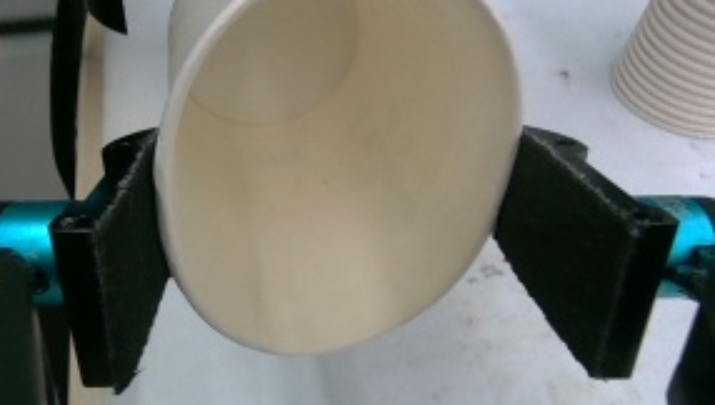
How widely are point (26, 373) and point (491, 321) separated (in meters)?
0.196

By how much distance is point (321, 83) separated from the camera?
140 mm

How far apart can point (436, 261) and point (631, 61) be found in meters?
0.243

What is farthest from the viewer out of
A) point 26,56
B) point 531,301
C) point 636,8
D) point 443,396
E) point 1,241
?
point 26,56

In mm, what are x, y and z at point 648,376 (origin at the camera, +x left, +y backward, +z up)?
(-107, -216, -65)

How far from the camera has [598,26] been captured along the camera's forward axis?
0.356 metres

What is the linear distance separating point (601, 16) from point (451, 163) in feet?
1.009

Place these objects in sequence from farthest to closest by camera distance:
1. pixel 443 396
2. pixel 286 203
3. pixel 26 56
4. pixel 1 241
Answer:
pixel 26 56, pixel 443 396, pixel 286 203, pixel 1 241

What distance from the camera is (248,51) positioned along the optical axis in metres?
0.138

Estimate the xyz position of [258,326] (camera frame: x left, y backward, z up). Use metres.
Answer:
(0.018, -0.099, -0.023)

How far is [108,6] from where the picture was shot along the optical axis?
126 millimetres

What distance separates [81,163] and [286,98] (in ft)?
0.557

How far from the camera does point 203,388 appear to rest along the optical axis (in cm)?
19.8

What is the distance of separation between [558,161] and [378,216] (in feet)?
0.145

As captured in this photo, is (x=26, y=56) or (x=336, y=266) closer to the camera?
(x=336, y=266)

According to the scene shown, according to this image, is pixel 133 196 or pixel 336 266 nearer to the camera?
pixel 133 196

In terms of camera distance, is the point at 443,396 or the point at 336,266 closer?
the point at 336,266

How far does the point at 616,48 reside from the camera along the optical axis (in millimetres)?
344

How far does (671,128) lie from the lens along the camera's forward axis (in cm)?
30.0

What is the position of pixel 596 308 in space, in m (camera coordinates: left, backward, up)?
(-0.034, -0.083, -0.015)

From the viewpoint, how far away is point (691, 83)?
0.280m

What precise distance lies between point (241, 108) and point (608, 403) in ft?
0.555

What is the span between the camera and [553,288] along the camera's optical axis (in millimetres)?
93
